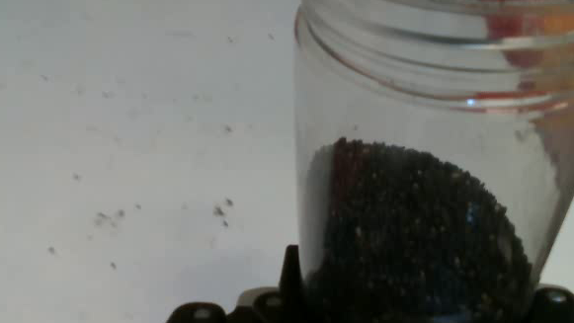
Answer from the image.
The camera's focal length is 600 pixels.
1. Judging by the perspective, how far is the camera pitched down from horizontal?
38 degrees
